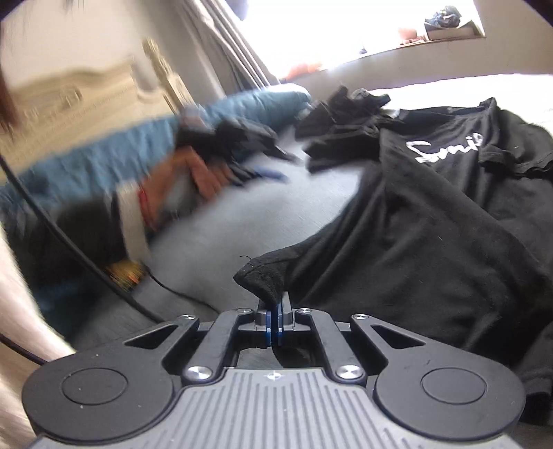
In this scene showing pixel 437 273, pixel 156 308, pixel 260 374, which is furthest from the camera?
pixel 156 308

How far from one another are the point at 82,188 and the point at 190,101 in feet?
3.211

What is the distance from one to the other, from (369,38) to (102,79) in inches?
74.96

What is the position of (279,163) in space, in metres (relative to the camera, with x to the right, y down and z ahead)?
(0.010, -0.152, 0.520)

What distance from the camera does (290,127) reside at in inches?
31.32

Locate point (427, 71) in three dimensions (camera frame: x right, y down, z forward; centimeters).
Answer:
(85.6, -92.8, 103.3)

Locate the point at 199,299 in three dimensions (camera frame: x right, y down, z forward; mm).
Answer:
(-94, 78, 305)

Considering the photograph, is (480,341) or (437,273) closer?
(480,341)

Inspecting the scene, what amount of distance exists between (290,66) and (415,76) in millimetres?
829

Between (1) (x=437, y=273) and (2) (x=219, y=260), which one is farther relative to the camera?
(2) (x=219, y=260)

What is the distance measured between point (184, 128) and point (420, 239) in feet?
0.956

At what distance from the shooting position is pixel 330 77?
1.340 meters

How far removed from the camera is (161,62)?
1052mm

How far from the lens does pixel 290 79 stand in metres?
1.488

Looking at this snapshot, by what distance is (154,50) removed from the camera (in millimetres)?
1006

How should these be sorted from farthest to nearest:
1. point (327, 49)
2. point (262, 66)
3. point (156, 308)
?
1. point (327, 49)
2. point (262, 66)
3. point (156, 308)

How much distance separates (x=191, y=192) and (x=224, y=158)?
0.066 m

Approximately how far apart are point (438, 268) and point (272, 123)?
707mm

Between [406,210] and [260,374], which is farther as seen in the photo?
[406,210]

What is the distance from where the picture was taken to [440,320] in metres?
0.139

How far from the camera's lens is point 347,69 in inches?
49.84

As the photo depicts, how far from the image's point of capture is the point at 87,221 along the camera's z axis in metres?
0.256

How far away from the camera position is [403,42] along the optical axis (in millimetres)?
1214
